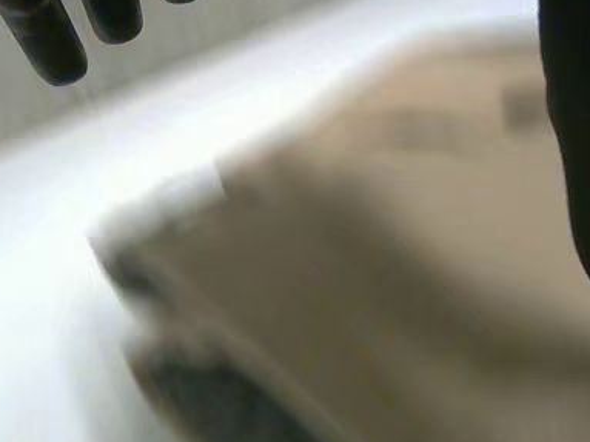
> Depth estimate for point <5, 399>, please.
13.8 inches
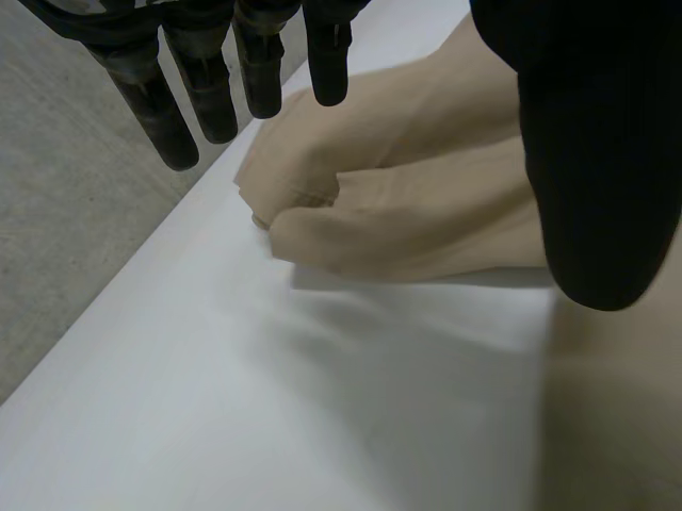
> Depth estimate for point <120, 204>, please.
22.7 inches
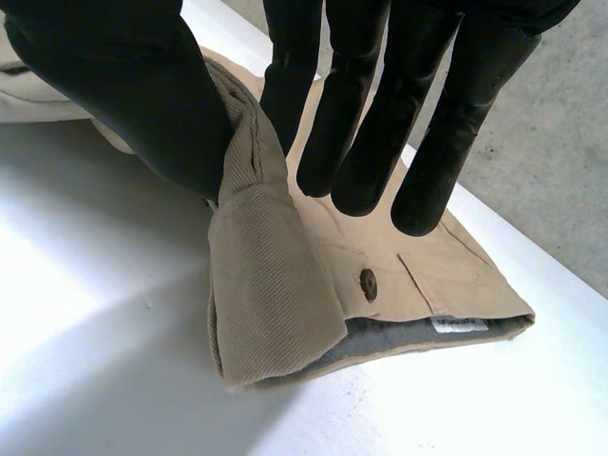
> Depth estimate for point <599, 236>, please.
23.2 inches
